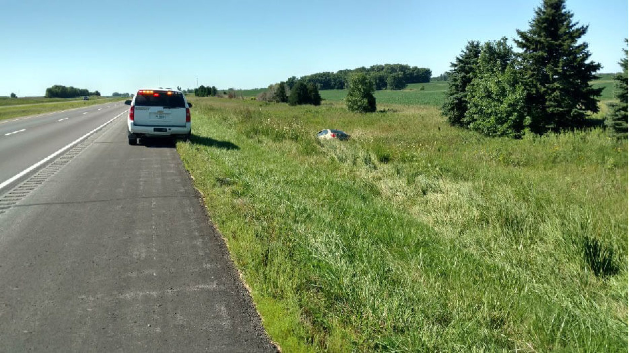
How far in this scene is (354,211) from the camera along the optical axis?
6918mm

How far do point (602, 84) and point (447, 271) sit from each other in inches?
1881

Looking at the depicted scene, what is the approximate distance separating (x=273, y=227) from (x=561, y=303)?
345 cm

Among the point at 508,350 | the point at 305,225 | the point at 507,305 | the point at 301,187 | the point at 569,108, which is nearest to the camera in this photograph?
the point at 508,350

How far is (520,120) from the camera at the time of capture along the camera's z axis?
25969mm

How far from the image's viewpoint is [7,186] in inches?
332

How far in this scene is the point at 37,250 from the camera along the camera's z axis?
5141 mm

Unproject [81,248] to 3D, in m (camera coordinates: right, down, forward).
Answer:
(-2.83, 0.88, 5.25)

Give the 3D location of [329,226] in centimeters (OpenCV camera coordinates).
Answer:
(20, 69, 594)

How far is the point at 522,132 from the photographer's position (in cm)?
2548

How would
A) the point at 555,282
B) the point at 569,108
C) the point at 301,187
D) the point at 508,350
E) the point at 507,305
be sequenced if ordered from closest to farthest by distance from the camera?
the point at 508,350
the point at 507,305
the point at 555,282
the point at 301,187
the point at 569,108

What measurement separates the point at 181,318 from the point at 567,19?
101 feet

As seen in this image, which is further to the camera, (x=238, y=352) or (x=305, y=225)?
(x=305, y=225)

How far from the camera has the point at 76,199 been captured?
7625 mm

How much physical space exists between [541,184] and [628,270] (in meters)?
4.33

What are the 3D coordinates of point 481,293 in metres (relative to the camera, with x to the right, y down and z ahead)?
(1.56, 1.10, 4.05)

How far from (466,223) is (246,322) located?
4.24 meters

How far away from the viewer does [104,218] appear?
21.5ft

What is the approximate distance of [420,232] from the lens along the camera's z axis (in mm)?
5996

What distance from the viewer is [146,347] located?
10.7 feet

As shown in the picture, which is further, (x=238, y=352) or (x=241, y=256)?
(x=241, y=256)

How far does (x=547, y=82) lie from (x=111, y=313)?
1194 inches

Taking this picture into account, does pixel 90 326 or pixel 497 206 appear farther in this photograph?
pixel 497 206
